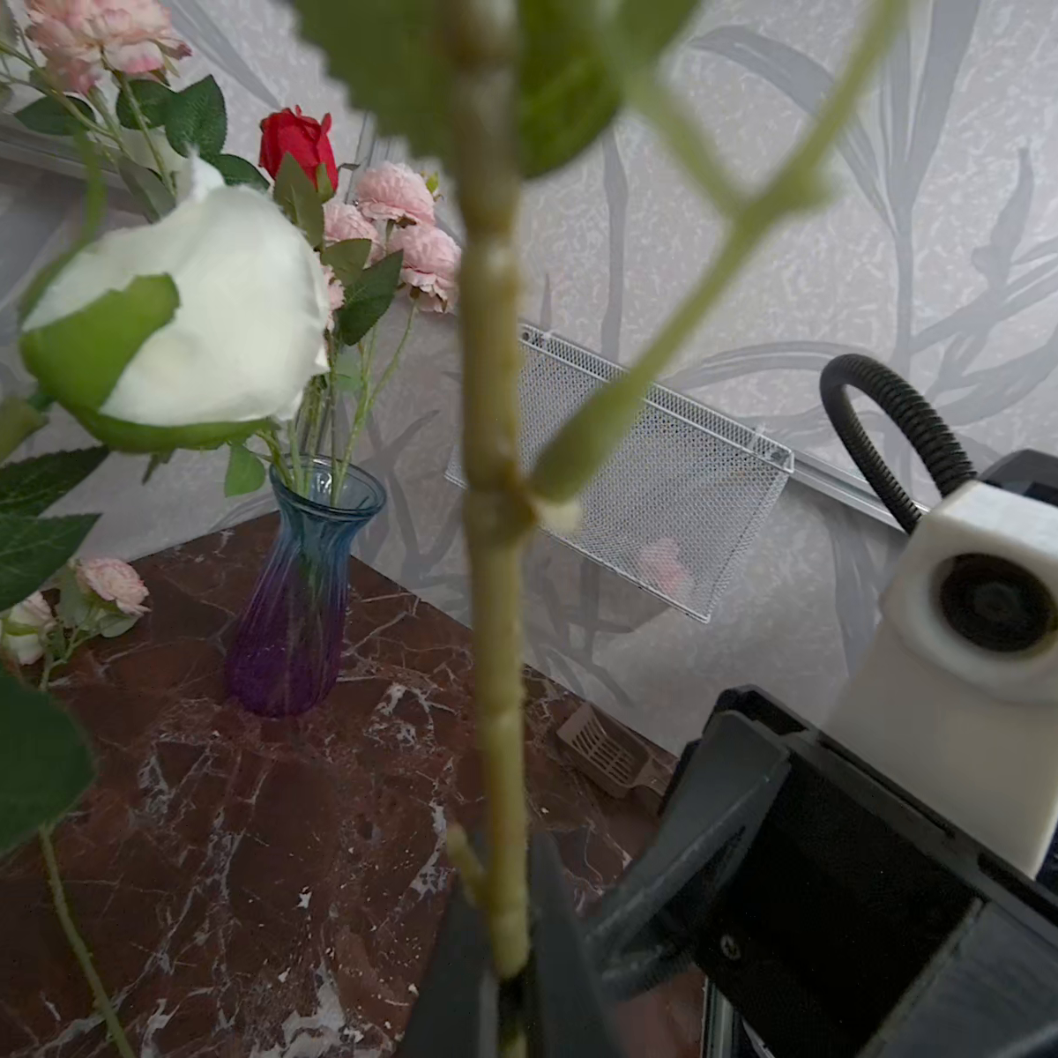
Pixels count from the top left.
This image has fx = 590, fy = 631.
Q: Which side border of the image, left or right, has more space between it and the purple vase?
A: right
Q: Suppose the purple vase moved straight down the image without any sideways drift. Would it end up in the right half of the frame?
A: no
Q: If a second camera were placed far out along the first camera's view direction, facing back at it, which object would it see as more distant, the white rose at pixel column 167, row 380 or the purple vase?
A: the white rose
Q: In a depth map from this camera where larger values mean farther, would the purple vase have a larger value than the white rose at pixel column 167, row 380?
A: yes
